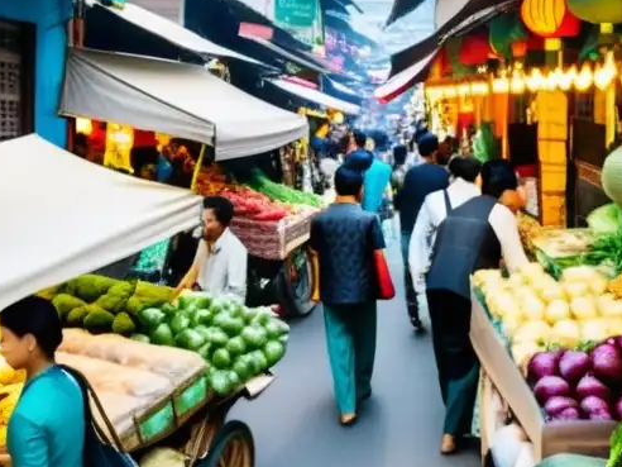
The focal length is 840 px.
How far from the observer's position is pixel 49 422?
3065 mm

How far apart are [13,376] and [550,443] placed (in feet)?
9.25

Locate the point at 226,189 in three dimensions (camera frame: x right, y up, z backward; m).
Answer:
(-1.16, 0.62, -11.72)

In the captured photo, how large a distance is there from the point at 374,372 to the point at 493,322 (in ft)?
10.5

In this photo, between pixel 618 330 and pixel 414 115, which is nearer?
pixel 618 330

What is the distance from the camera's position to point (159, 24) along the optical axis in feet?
37.9

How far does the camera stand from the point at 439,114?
2215 centimetres

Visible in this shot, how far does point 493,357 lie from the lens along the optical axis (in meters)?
5.36

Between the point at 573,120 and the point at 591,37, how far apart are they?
3.64 m

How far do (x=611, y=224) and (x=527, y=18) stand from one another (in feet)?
6.80

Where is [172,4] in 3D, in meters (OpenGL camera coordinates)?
(-2.40, 3.98, -14.53)

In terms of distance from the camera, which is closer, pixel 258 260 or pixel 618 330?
pixel 618 330

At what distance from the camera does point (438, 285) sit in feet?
20.6

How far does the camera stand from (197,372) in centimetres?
476

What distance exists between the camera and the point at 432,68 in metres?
15.4

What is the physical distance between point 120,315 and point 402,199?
206 inches

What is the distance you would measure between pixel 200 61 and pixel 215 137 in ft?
21.0

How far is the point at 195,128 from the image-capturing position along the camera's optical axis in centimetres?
769

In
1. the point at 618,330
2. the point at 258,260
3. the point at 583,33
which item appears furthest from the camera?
the point at 258,260

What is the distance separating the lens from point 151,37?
11303mm

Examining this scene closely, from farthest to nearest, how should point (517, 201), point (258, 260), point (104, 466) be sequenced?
1. point (258, 260)
2. point (517, 201)
3. point (104, 466)

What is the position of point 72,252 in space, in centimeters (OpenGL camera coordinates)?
(-103, -8, -369)

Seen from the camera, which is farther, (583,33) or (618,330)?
(583,33)
